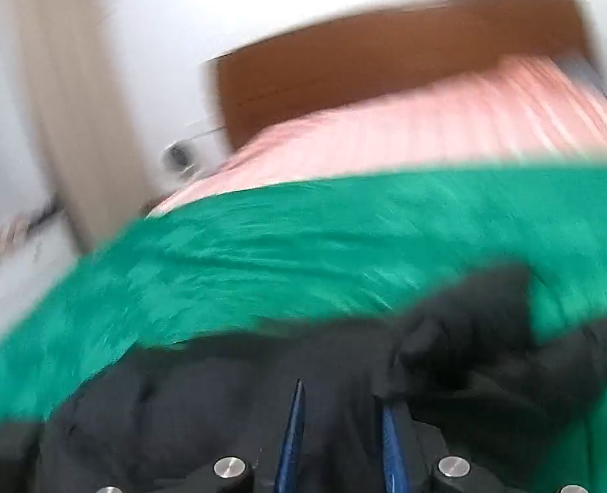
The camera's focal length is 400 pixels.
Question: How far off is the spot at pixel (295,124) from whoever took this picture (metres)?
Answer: 1.96

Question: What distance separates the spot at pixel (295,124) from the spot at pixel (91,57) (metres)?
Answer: 1.76

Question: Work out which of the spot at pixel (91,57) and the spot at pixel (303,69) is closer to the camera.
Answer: spot at pixel (303,69)

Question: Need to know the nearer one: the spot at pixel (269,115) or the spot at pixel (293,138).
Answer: spot at pixel (293,138)

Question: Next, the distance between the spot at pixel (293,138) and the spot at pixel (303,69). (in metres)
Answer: 0.47

